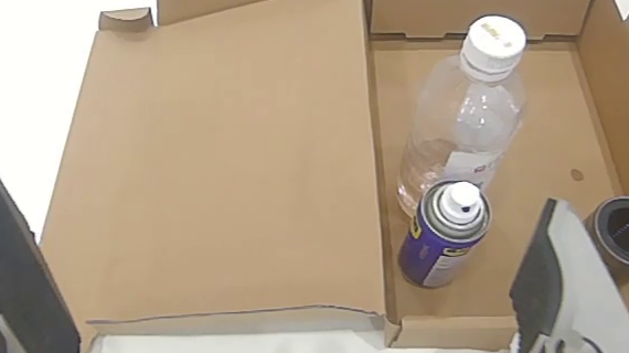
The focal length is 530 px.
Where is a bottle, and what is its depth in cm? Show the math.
Position in the image: (469, 113)
Edges: (417, 106), (514, 132)
Span in pixels = √((514 − 417)² + (132 − 106)²) = 100 px
Physical span ≈ 5.8 cm
Distance from the camera = focal length × physical span / span in pixels = 530 × 5.8 / 100 = 30.7 cm
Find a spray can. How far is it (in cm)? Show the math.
Position in the image: (449, 222)
Edges: (413, 217), (470, 248)
Span in pixels = √((470 − 413)² + (248 − 217)²) = 65 px
Physical span ≈ 3.8 cm
Distance from the camera = focal length × physical span / span in pixels = 530 × 3.8 / 65 = 31.0 cm
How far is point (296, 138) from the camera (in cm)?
40.9
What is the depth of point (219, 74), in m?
0.469
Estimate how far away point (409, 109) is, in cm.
47.6
